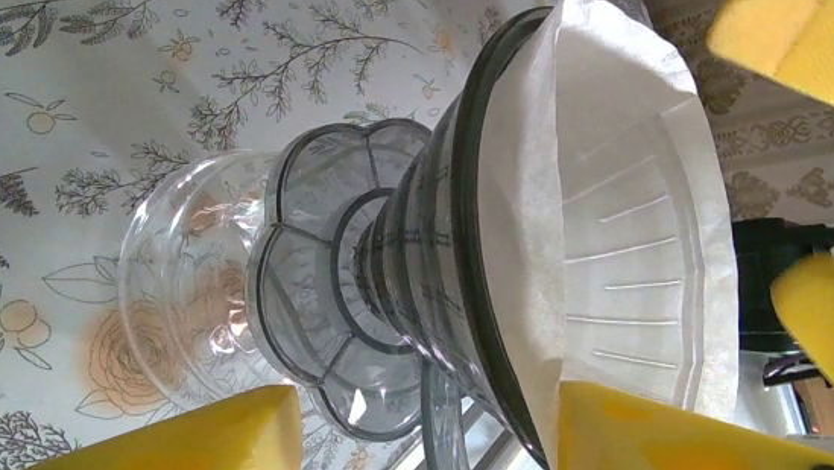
can u tell if the white paper coffee filter @ <608, 245> is left or right of gripper
Right
How far should the end effector advance along its axis to be level with the white paper coffee filter @ <608, 245>? A rough figure will do.
75 mm
